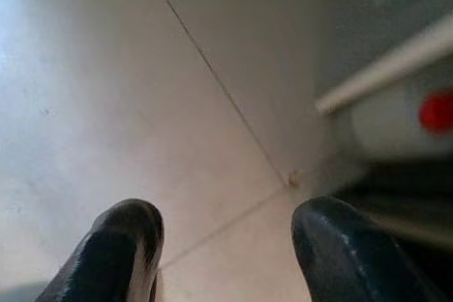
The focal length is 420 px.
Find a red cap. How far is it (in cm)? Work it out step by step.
Pixel: (431, 113)
Edge pixels: (444, 90), (444, 132)
Apparent span = 132 - 90 = 42 px
Actual span ≈ 4.6 cm
Distance = focal length * actual span / apparent span = 420 * 4.6 / 42 = 46.0 cm
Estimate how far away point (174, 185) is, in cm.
66.9
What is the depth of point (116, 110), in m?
0.652
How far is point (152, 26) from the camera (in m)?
0.648
